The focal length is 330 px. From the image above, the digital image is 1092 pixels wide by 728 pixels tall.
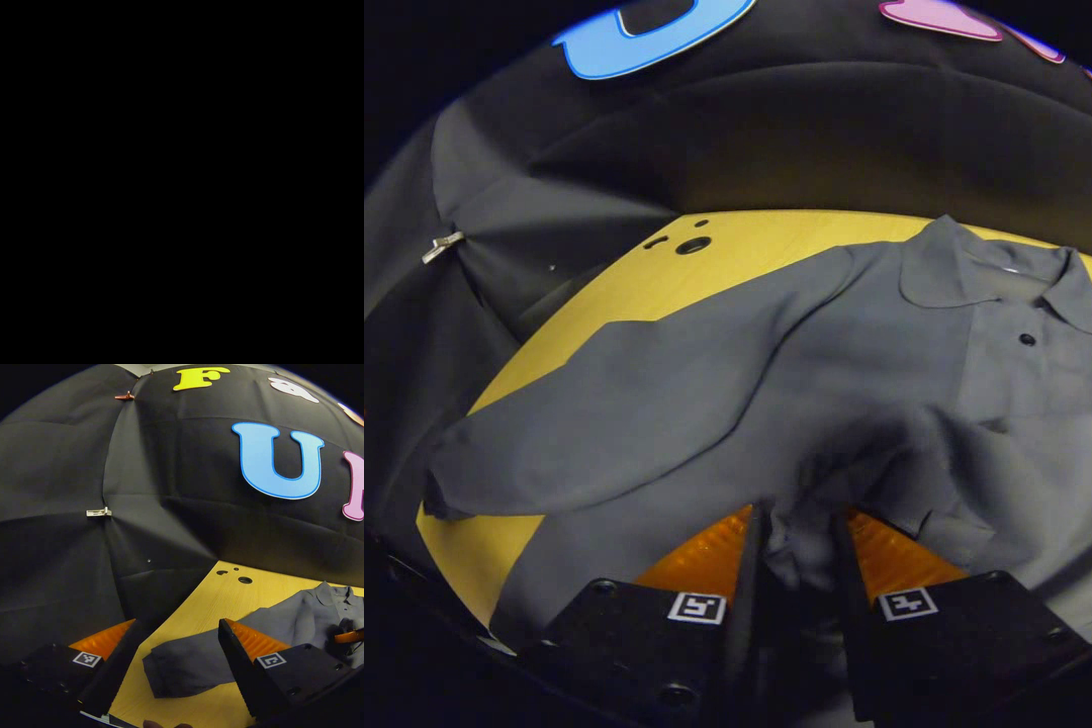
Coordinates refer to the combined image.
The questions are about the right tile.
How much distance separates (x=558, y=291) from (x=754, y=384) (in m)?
0.556

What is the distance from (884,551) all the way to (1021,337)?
21.7 cm

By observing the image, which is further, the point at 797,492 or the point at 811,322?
the point at 811,322

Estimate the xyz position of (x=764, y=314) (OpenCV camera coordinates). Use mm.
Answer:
(28, -44, 247)

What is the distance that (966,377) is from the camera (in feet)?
0.556

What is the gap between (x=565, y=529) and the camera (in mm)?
169

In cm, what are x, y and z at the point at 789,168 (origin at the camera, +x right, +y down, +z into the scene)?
(6.8, -29.5, 35.2)

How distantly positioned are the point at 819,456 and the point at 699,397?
8.7 centimetres

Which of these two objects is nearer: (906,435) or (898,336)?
(906,435)

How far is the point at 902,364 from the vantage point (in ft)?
0.638

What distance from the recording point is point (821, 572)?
0.109 meters

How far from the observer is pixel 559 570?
14.3cm

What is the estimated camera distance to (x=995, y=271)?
0.222 m

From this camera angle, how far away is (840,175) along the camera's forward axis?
0.332 m

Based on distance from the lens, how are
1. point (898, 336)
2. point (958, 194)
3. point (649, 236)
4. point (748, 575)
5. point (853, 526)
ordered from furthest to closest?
point (649, 236)
point (958, 194)
point (898, 336)
point (853, 526)
point (748, 575)

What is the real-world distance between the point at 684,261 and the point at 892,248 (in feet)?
0.843

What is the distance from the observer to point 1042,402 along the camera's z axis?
0.132 m
